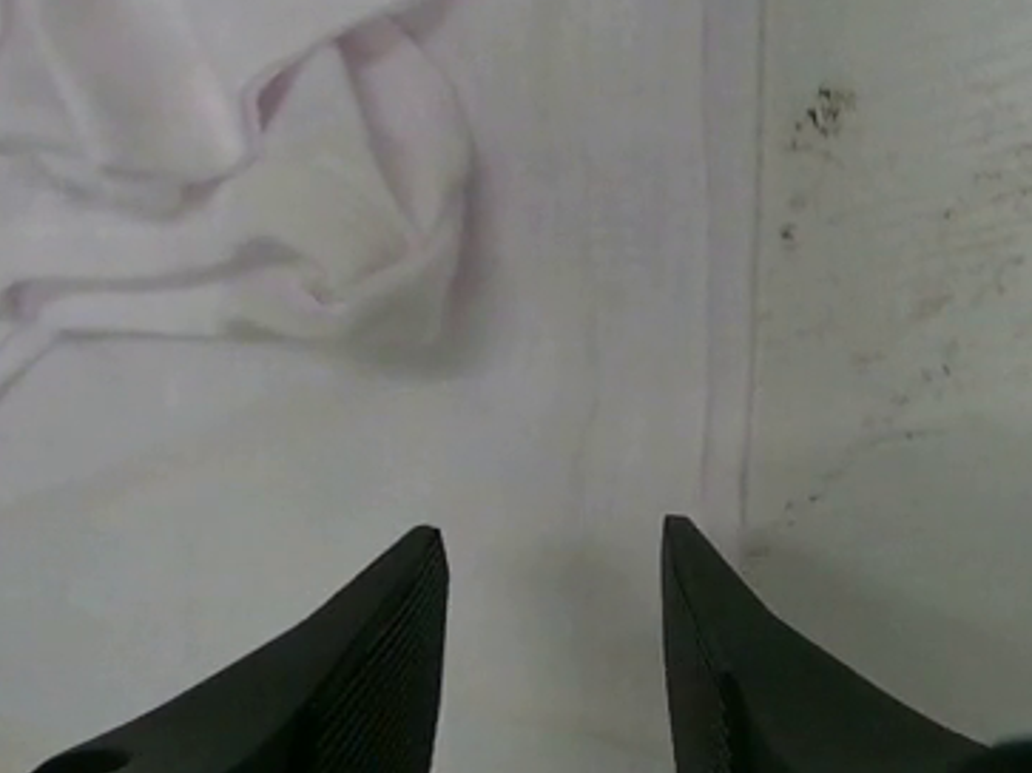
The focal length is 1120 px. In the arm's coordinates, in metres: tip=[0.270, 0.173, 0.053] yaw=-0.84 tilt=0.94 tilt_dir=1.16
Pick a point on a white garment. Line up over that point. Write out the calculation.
White garment: at (163, 498)
Going straight down, the gripper lands at: (670, 509)
Offset right in the image ≈ -0.117 m
Offset up in the image ≈ -0.004 m
Image right, in the arm's axes = (cos(yaw), sin(yaw)) = (cos(-0.84), sin(-0.84)) = (0.667, -0.745)
Image up, in the arm's axes = (-sin(yaw), cos(yaw)) = (0.745, 0.667)
Move = offset right × image right + offset up × image up = -0.117 × (0.667, -0.745) + (-0.004) × (0.745, 0.667) = (-0.081, 0.084) m
Goal = tip + move = (0.270, 0.173) + (-0.081, 0.084) = (0.189, 0.257) m
Distance to move = √((-0.081)² + 0.084²) = 0.117 m
Lined up before the move (within 0.02 m)? 0.117 ≥ 0.02, so no
